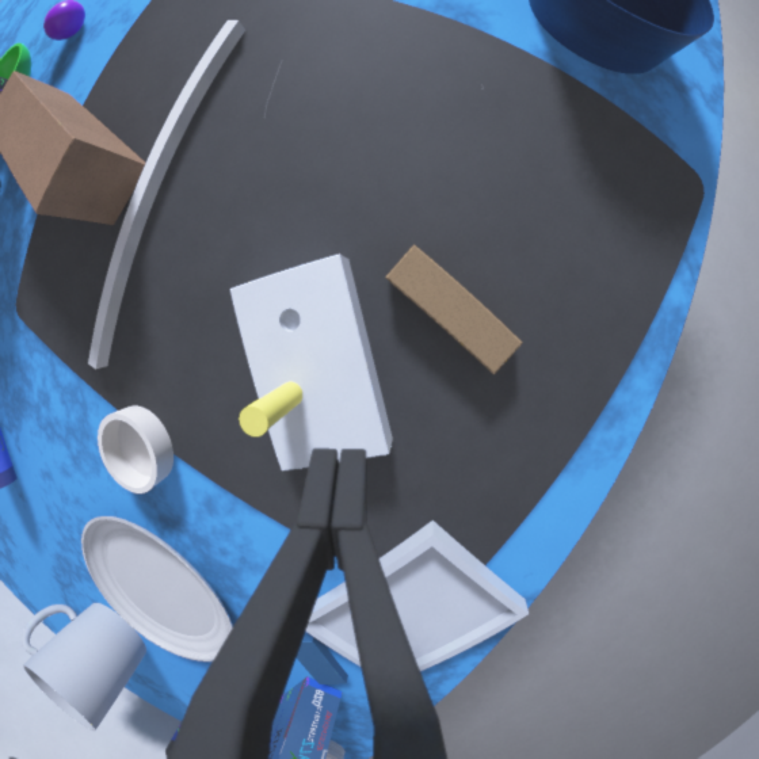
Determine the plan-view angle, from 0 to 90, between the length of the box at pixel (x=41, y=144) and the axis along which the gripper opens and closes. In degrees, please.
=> 42
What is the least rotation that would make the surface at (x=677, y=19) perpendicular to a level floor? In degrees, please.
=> 6
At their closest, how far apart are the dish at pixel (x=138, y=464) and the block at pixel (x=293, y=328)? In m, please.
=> 0.08
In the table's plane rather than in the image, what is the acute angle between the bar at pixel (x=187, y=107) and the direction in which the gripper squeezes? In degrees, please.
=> 65
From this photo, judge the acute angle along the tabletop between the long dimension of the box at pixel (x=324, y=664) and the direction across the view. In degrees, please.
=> 69
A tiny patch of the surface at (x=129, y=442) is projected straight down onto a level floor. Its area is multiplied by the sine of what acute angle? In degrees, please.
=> 90
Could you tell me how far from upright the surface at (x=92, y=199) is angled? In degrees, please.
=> 0
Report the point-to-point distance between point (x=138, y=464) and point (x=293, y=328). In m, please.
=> 0.16
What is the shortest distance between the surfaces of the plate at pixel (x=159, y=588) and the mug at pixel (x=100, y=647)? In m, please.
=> 0.04
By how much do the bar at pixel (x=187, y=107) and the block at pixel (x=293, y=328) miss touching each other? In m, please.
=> 0.09
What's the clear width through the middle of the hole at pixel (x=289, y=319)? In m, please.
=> 0.01
